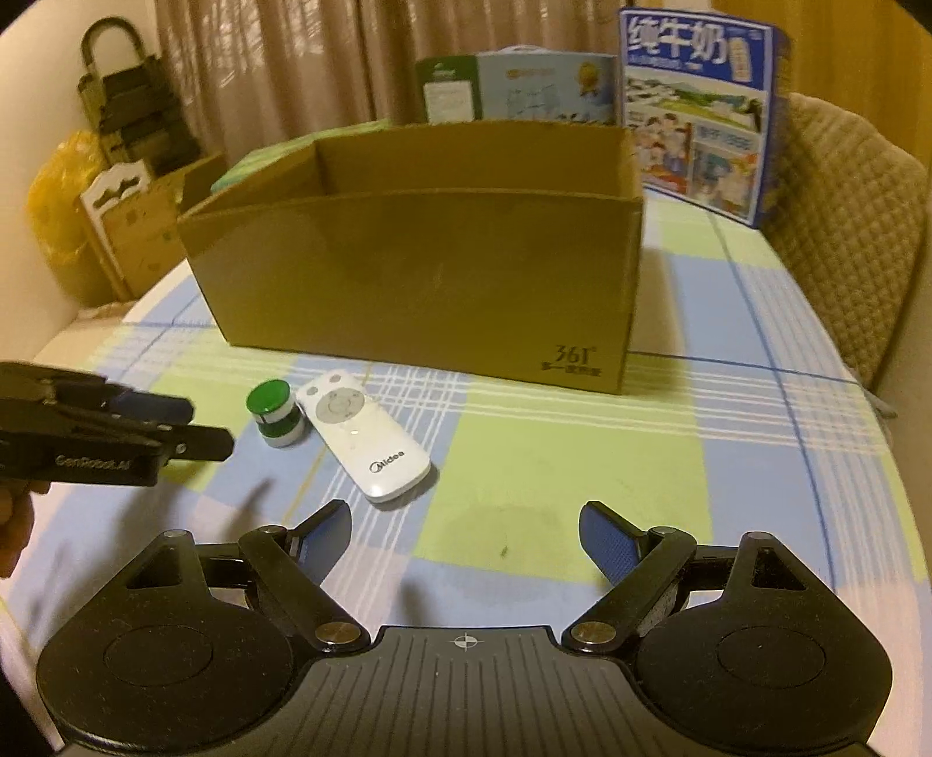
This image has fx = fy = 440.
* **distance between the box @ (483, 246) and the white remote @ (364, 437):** 12 centimetres
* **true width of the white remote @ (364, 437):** 4 centimetres
